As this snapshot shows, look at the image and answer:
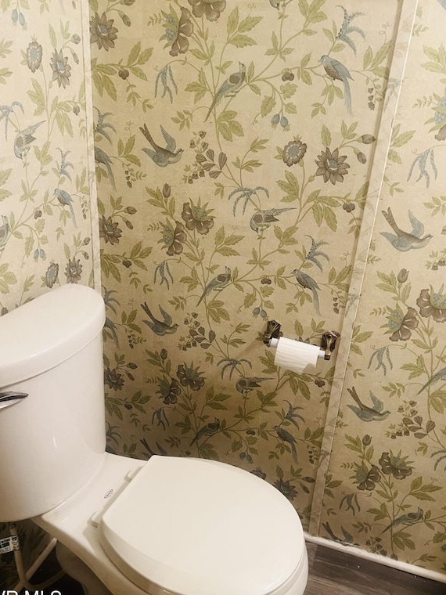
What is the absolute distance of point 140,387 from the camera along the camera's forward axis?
140cm

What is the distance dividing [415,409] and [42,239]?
3.27 ft

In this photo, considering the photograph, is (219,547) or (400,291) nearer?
(219,547)

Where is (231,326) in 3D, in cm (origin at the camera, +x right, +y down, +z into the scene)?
(2, 8, 123)

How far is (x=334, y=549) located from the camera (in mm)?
1373

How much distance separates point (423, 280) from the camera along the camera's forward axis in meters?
1.04

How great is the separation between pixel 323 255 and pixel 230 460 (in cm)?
70

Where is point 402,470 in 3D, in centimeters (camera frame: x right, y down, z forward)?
(48, 46, 122)

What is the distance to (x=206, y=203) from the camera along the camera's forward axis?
1.13m

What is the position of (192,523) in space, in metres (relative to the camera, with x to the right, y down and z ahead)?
(-0.06, 0.45, 0.91)

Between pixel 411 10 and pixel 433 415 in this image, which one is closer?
pixel 411 10

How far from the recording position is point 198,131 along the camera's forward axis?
1.08 metres

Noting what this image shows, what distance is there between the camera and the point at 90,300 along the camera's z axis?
997 mm

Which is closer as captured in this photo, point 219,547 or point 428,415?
point 219,547

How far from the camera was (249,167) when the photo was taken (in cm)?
107

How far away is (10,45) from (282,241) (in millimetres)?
685

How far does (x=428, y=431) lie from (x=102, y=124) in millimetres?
1134

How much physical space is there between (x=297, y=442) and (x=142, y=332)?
0.54 meters

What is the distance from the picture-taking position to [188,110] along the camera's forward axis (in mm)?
1068

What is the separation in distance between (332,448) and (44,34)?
1.21m

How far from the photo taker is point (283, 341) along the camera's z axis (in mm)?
1134
